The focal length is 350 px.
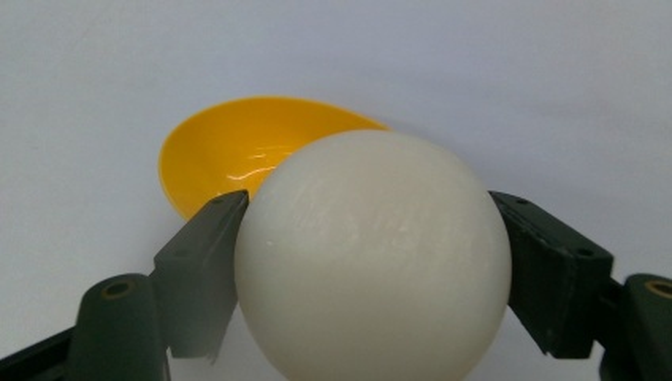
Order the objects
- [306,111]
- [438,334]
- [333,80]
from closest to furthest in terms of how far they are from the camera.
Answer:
[438,334] → [306,111] → [333,80]

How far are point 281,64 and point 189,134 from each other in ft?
0.36

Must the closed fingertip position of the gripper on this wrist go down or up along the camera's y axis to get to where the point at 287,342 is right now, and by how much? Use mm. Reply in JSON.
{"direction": "down", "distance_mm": 22}

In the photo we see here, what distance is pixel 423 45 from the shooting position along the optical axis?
0.777 feet

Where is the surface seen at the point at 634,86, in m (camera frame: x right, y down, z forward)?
(0.180, -0.062, 0.205)

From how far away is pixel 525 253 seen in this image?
77mm

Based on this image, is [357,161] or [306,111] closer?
[357,161]

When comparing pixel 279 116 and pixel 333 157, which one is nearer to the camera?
pixel 333 157

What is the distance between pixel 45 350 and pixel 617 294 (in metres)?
0.10

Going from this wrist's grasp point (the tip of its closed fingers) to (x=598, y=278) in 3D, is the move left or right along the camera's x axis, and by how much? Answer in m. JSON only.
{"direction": "right", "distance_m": 0.041}

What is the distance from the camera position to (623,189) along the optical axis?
0.594 feet

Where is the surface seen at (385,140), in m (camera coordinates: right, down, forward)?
(0.011, -0.011, 0.078)

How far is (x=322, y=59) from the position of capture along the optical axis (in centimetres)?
24.2

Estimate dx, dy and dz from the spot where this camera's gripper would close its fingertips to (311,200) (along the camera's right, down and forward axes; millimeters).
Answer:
(-14, -4, -44)

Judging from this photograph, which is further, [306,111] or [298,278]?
[306,111]

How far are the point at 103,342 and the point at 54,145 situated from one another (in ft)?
0.83

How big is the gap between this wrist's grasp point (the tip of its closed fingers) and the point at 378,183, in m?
0.04

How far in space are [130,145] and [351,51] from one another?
0.16 m

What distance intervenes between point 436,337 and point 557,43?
0.788 ft

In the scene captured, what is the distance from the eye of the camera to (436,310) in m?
0.06

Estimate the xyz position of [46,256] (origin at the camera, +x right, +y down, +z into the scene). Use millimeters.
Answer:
(-172, 39, 204)

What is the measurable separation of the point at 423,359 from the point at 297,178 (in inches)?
1.66

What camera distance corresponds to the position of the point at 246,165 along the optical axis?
0.18 metres

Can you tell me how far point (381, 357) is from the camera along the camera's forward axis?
62 mm

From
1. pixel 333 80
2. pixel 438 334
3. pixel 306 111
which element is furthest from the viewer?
pixel 333 80

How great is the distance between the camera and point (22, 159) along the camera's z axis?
23.7 cm

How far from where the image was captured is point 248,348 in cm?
16.9
